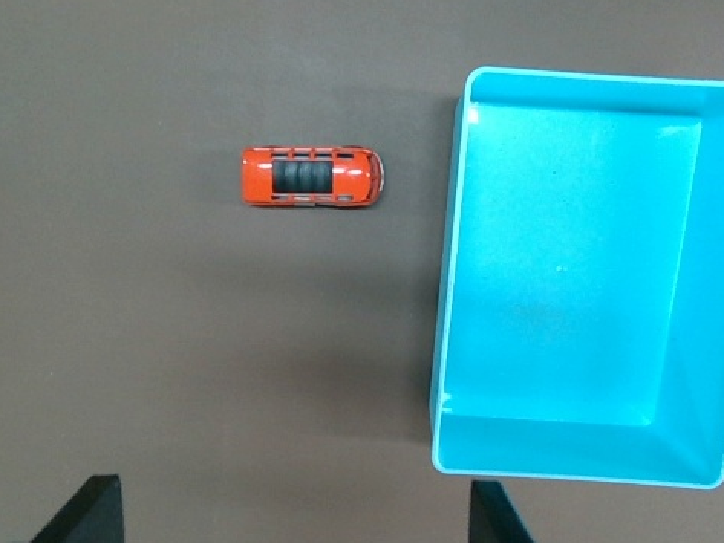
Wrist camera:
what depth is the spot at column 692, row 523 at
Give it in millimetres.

Approx. 603 mm

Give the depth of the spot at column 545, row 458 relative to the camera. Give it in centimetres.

Approx. 50.5 cm

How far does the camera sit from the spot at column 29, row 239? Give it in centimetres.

Approx. 55.1 cm

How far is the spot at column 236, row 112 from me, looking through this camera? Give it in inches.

Approx. 21.0 in

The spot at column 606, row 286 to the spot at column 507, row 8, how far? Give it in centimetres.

Approx. 26.7 cm

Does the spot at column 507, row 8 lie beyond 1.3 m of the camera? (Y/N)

N

